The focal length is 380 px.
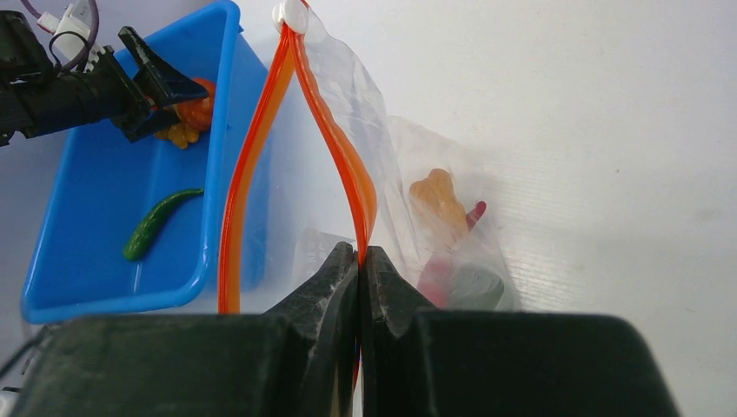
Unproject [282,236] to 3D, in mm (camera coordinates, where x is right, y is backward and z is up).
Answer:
(-105, -478, -38)

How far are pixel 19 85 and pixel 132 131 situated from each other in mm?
131

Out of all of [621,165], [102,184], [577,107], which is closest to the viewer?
[621,165]

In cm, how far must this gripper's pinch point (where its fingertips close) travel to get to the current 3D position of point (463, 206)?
26.1

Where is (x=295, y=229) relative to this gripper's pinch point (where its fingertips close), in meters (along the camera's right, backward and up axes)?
(-0.086, -0.324, -0.011)

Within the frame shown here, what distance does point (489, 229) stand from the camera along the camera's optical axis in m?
0.37

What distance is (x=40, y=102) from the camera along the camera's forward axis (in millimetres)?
397

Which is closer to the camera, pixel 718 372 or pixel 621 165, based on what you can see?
pixel 718 372

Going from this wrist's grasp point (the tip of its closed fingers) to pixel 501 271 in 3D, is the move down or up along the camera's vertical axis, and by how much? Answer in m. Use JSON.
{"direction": "down", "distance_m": 0.042}

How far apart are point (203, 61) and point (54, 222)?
304 mm

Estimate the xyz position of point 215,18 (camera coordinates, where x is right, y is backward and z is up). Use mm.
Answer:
(-201, -498, 252)

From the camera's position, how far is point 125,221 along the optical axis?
578 millimetres

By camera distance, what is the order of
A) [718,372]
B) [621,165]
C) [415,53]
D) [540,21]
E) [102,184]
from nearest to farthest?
[718,372]
[621,165]
[540,21]
[415,53]
[102,184]

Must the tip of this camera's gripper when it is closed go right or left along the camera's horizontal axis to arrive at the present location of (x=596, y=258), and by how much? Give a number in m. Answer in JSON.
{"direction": "right", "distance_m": 0.205}

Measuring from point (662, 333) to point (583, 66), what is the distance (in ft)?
0.86

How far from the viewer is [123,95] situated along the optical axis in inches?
18.63

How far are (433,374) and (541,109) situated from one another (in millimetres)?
416

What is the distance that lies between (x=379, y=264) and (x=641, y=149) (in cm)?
33.9

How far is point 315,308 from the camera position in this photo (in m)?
0.08

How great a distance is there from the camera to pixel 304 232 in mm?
467

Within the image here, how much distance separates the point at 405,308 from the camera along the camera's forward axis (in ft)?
0.27

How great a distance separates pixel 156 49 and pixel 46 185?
0.29m

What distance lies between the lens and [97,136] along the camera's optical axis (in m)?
0.57

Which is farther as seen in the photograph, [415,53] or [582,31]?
[415,53]

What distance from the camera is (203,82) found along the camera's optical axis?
56.6 centimetres

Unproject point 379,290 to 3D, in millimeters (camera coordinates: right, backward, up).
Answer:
(4, -96, -21)

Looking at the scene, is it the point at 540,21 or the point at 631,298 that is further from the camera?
the point at 540,21
